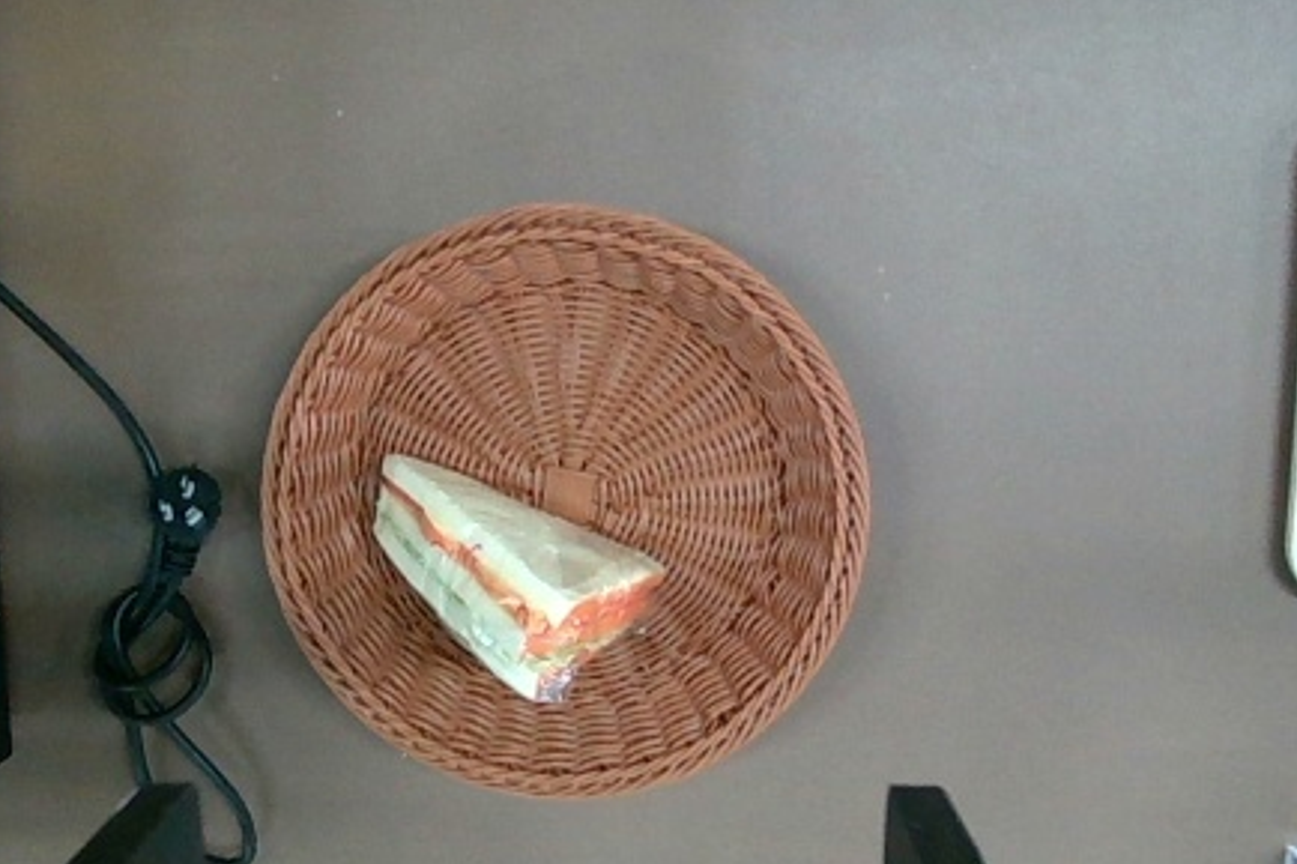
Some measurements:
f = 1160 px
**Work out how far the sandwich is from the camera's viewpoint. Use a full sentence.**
In camera coordinates, the sandwich has a depth of 0.507 m.

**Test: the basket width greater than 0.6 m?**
No.

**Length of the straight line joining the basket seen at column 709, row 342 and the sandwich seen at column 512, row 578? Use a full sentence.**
As the crow flies, the basket to the sandwich is 0.161 m.

